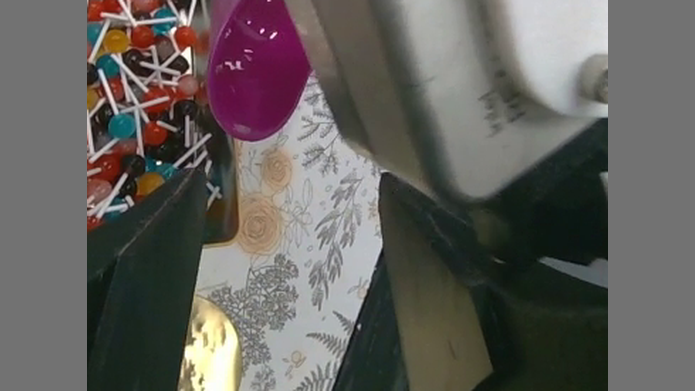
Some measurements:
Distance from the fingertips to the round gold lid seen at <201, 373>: 8in.
